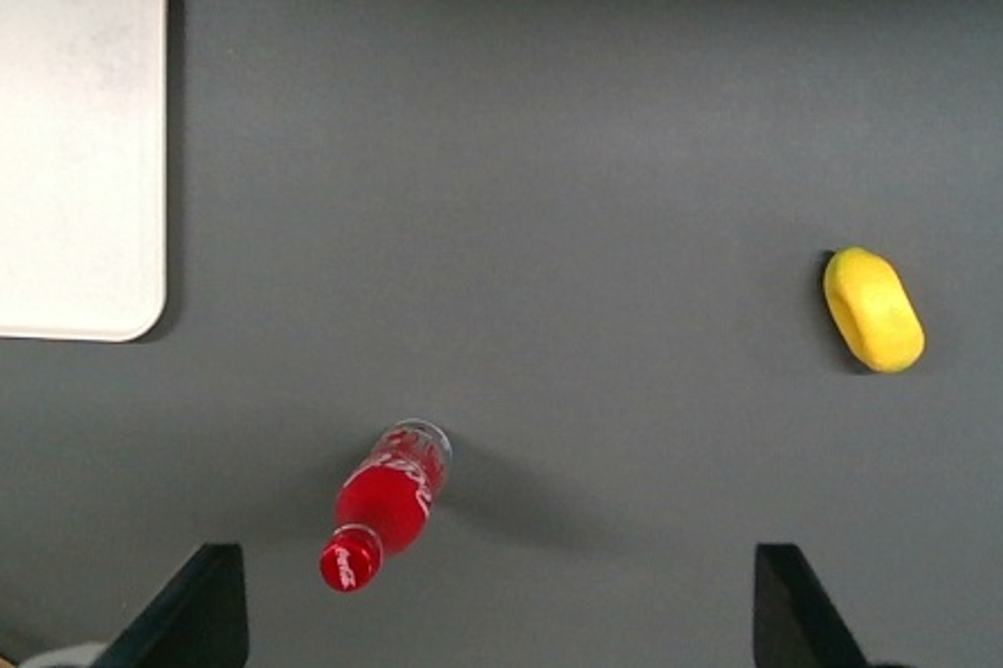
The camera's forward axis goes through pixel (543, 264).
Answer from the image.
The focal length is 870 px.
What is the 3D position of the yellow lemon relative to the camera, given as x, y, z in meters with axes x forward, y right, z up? (0.540, 0.207, -0.028)
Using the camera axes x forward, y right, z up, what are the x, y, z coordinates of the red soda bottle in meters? (0.474, -0.090, -0.133)
